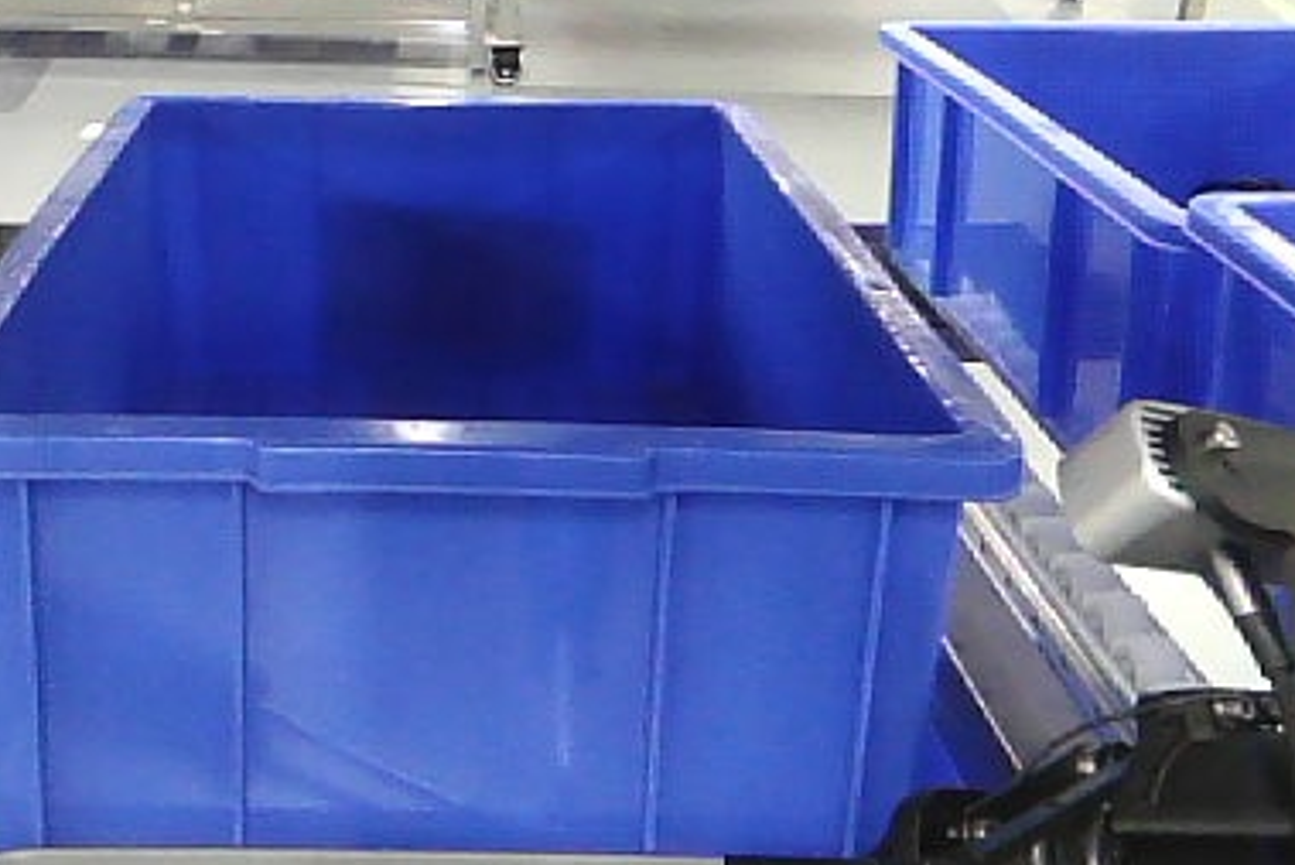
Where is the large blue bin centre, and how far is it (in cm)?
(322, 473), 50.9 cm
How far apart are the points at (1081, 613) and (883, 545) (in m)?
0.304
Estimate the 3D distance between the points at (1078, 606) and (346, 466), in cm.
44.4
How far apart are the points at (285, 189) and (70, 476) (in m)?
0.464
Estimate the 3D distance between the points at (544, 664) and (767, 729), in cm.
7.8
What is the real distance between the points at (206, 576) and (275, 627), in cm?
2.8
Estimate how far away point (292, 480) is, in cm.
51.0
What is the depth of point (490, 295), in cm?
98.4
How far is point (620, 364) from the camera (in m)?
0.986
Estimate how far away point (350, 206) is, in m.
0.970
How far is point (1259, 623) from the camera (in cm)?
30.3
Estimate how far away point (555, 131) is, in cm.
95.9
